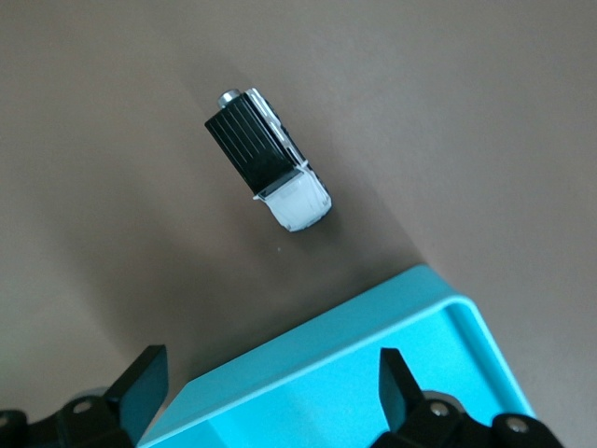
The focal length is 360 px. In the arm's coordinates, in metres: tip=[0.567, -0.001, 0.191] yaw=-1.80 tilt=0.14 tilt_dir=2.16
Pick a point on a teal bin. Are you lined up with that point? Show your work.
Teal bin: pixel (301, 391)
Spot straight below the gripper: (307, 243)
Offset right in the picture ≈ -0.006 m
Offset up in the picture ≈ -0.167 m
Picture right, in the arm's axes = (cos(yaw), sin(yaw)) = (cos(-1.80), sin(-1.80)) = (-0.227, -0.974)
Picture up, in the arm's axes = (-sin(yaw), cos(yaw)) = (0.974, -0.227)
Move = offset right * picture right + offset up * picture up = -0.006 * (-0.227, -0.974) + (-0.167) * (0.974, -0.227) = (-0.161, 0.044) m
Goal = tip + move = (0.567, -0.001) + (-0.161, 0.044) = (0.406, 0.043) m
Distance to move = sqrt((-0.161)^2 + 0.044^2) = 0.167 m
Lined up (within 0.02 m)? 0.167 >= 0.02, so no
